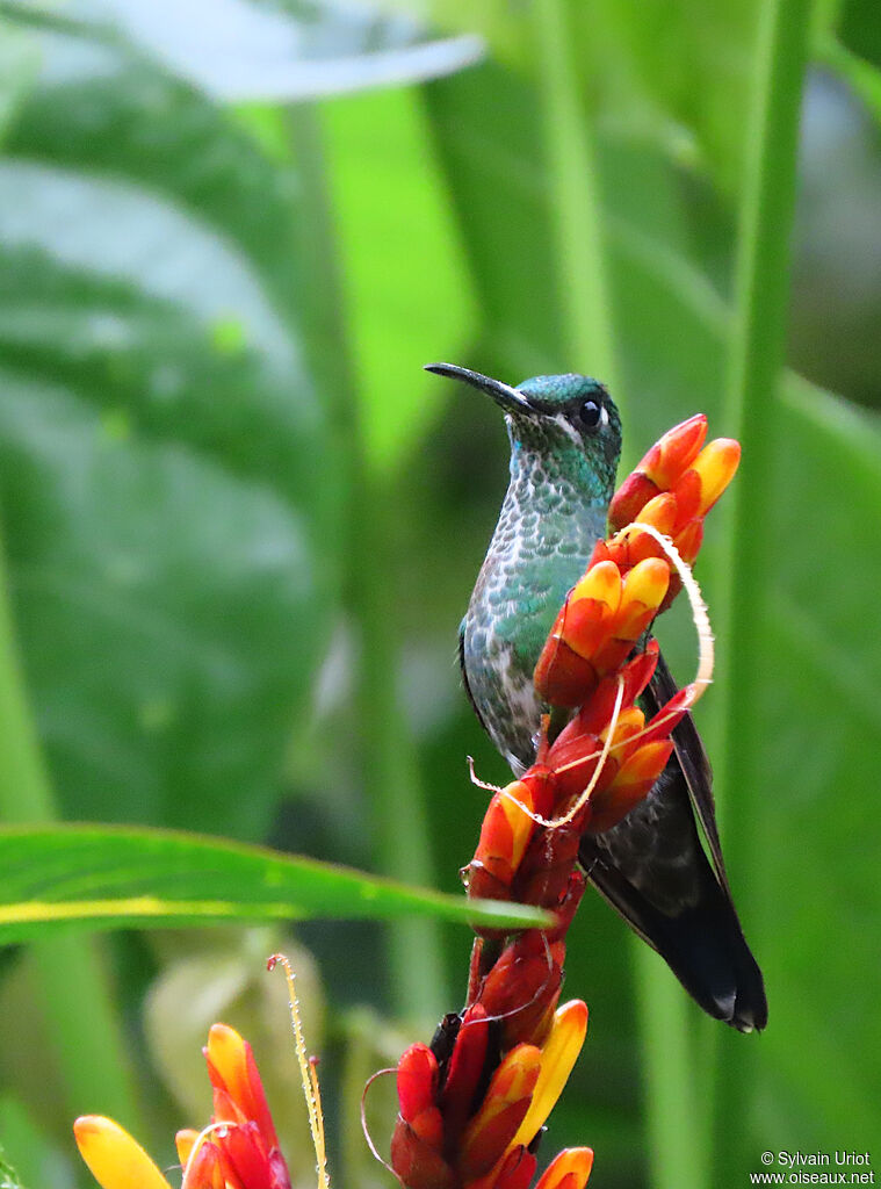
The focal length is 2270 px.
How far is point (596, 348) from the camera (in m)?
0.471
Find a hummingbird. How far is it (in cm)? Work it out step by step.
Location: (511, 706)
Endpoints: (469, 368), (739, 1030)
Span in the image = sqrt((739 - 469)^2 + (1030 - 368)^2) = 715 px
Actual span ≈ 10.3 cm
Distance from the camera = focal length * actual span / span in the image = 2270 * 10.3 / 715 = 32.7 cm
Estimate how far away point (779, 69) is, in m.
0.398
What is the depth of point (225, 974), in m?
0.473
